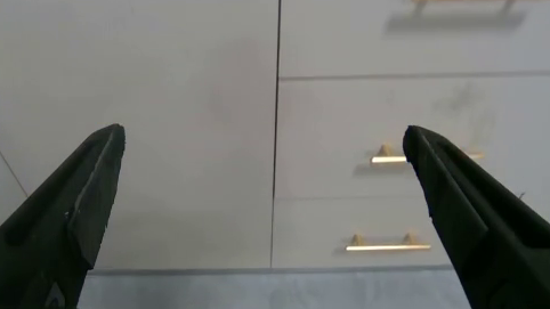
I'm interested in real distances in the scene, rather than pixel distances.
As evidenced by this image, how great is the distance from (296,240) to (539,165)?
35.7 cm

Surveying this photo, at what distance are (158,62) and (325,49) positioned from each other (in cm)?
17.5

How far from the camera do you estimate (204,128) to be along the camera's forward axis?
1.454 ft

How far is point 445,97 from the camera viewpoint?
1.456ft

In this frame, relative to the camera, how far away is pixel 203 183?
51.0cm

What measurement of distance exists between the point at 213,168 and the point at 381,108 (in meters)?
0.221

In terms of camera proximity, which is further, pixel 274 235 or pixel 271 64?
pixel 274 235

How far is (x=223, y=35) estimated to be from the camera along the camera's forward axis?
365 mm

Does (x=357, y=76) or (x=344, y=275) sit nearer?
(x=357, y=76)

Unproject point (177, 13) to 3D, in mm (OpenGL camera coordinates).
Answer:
(-93, 135, -344)

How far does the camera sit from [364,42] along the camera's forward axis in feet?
1.264

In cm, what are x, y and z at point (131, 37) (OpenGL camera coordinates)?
(-14.3, 11.8, -35.6)

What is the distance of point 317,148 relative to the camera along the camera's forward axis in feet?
1.578

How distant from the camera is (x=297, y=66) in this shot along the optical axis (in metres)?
0.396

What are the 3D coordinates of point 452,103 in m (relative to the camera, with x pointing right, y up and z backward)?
(0.205, 0.060, -0.451)

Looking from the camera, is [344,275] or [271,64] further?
[344,275]

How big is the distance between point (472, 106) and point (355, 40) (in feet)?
0.584

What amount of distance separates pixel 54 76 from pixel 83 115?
5.6cm

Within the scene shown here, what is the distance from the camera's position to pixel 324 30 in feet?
1.216

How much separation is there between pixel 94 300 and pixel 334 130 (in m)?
0.658

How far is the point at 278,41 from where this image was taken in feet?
1.236
